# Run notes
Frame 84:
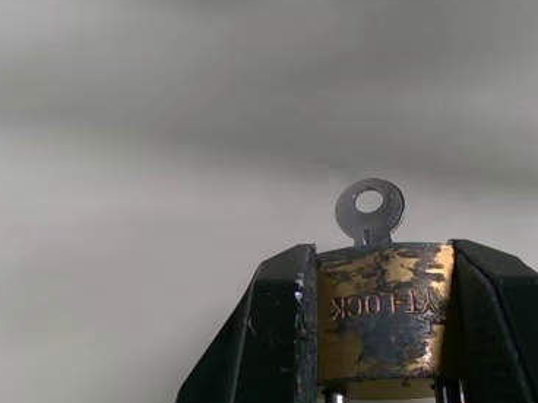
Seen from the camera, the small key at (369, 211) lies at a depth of 0.10m.
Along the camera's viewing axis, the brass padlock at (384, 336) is 0.08m out.
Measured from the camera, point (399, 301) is 0.08m away.
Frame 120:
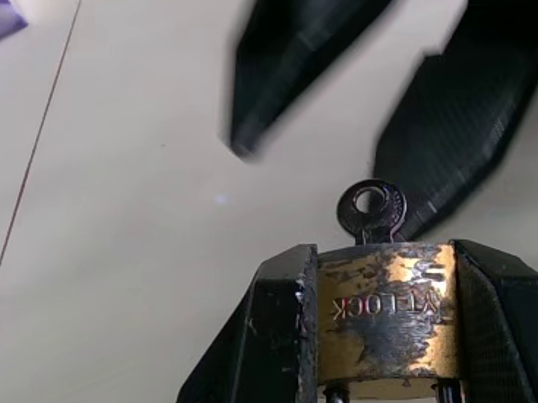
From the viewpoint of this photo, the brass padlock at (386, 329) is 0.08m away.
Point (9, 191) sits 0.28m from the camera.
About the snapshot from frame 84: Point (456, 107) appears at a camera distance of 0.13m.
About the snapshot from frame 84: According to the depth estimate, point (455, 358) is 0.08m from the camera.
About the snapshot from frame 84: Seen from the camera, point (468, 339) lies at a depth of 0.08m.
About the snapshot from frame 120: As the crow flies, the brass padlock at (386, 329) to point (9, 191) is 0.24m.
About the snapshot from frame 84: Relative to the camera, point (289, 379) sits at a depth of 0.06m.
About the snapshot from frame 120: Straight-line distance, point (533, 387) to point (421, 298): 0.03m.
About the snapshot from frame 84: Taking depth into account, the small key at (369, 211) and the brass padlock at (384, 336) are 0.03m apart.
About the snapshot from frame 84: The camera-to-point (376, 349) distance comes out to 0.08m.
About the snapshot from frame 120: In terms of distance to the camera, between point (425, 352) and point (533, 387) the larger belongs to point (425, 352).
